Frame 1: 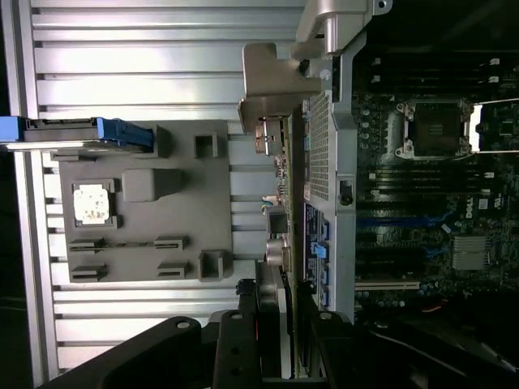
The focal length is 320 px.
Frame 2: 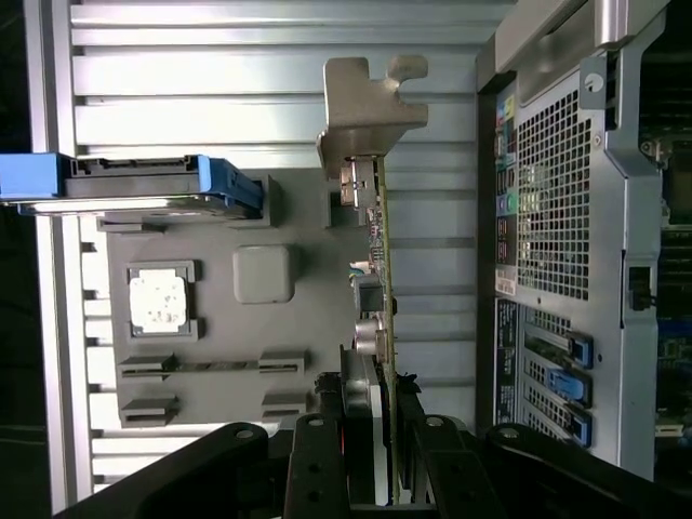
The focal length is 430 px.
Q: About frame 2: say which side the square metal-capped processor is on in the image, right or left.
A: Left.
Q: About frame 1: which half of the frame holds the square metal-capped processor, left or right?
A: Right.
